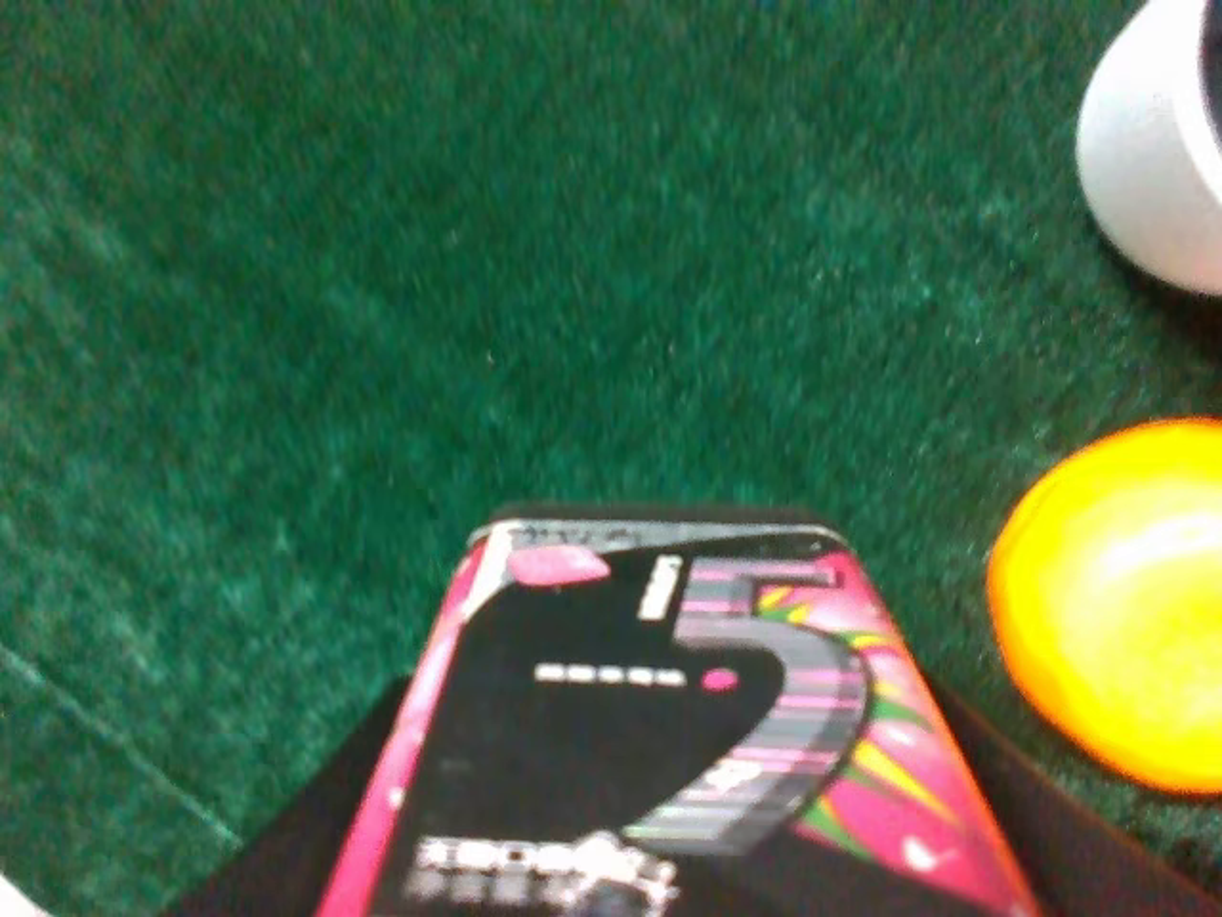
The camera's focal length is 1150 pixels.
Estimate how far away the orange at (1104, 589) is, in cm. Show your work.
Physical size ≈ 6.6 cm
Edge pixels: (1104, 438), (1104, 763)
Apparent size = 763 - 438 = 325 px
Depth = focal length × physical size / apparent size = 1150 × 6.6 / 325 = 23.4 cm
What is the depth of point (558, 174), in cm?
28.8
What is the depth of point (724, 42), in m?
0.277
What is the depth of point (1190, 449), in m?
0.224
